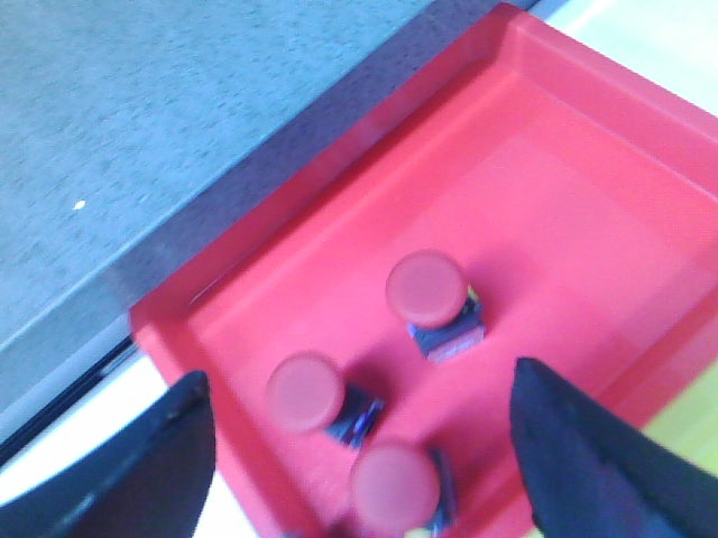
The estimated depth of pixel 601,249 from the camera is 31.5 cm.
The estimated depth of pixel 210,471 from the camera is 10.8 cm.
The estimated depth of pixel 193,135 from the camera is 31.2 cm.
